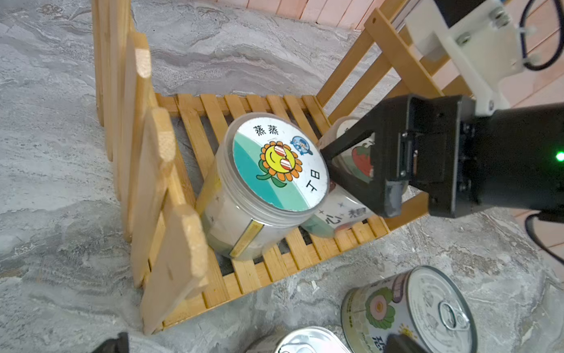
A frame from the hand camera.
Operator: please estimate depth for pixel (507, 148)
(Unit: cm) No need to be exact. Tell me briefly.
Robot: Roughly 17 cm from the viewpoint.
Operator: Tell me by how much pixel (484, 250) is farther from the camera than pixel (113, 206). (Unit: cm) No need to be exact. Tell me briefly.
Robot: It's 24 cm deeper.
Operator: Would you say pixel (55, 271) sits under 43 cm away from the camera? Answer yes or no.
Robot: yes
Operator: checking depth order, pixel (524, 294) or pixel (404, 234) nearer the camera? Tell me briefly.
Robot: The nearer one is pixel (404, 234).
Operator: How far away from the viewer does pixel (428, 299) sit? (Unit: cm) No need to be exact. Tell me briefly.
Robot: Depth: 23 cm.
